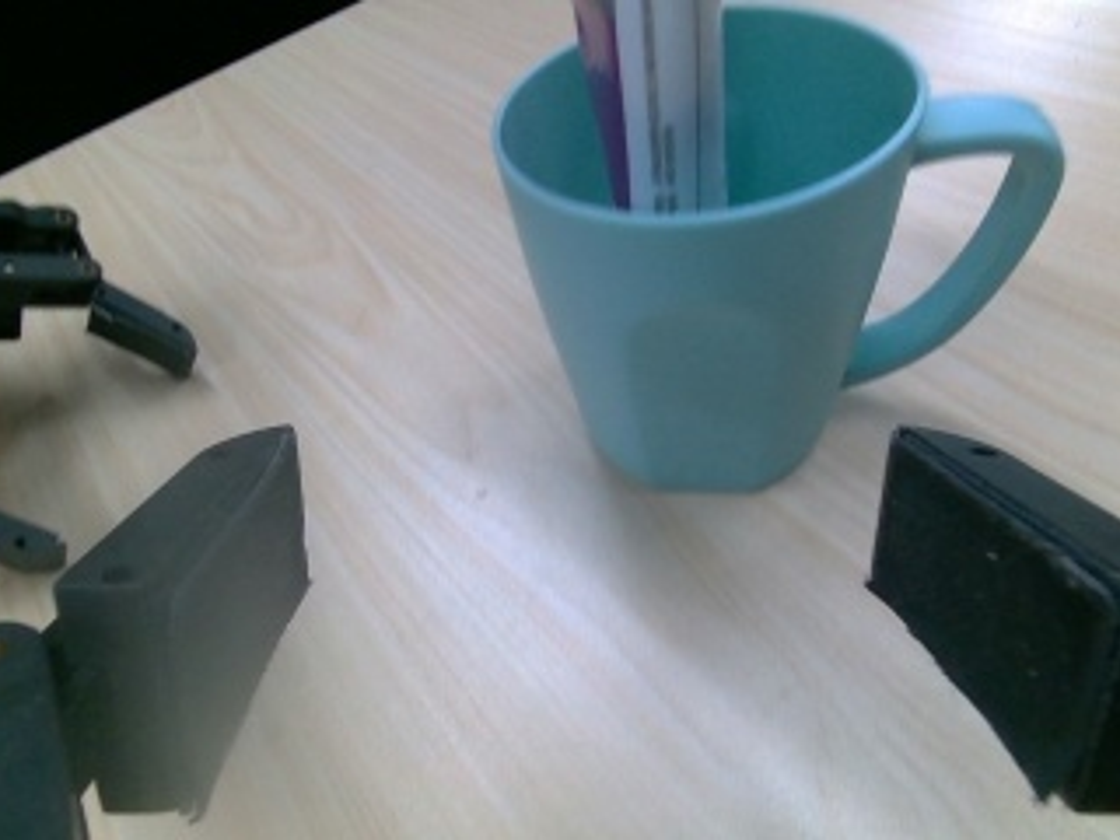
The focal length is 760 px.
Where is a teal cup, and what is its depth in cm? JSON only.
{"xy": [701, 306], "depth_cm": 14.9}
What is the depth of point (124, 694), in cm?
6.4
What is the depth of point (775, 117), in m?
0.197
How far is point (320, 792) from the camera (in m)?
0.181
